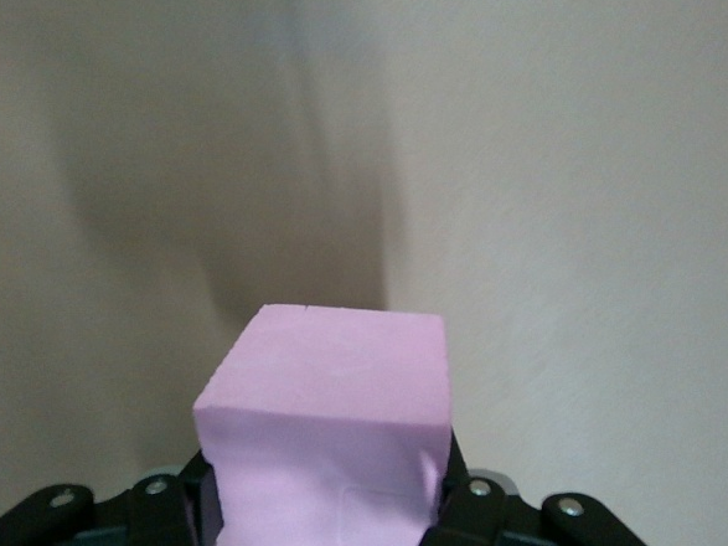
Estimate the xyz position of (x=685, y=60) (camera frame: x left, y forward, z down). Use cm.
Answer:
(-13.2, 19.6, -8.8)

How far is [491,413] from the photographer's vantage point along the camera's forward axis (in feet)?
0.79

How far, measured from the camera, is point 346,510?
12.3 centimetres

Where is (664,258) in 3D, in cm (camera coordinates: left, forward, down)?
(-13.7, 21.6, -0.7)

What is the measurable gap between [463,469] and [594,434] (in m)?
0.15

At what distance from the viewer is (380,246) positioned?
0.732 feet

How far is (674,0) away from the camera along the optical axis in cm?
19.0

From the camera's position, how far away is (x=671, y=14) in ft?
0.63

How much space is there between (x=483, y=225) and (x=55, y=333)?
0.721 feet

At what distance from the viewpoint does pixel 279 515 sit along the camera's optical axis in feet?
0.41

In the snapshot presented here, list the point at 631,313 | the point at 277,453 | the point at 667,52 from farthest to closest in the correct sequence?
the point at 631,313 > the point at 667,52 > the point at 277,453

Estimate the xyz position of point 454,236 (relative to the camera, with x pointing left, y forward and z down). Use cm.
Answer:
(-4.1, 22.0, -1.7)

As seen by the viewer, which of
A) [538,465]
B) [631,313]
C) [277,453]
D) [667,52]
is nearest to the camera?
[277,453]

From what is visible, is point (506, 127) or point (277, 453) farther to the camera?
point (506, 127)

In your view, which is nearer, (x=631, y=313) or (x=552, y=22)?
(x=552, y=22)

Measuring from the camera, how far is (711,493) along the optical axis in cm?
24.5

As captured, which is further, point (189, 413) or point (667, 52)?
point (189, 413)

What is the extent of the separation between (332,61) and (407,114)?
0.04 metres

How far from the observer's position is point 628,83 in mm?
199

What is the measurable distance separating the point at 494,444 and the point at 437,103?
16.9 centimetres

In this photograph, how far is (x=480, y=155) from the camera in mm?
210

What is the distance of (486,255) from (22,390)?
0.25 meters

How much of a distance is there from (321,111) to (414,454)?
0.497 ft
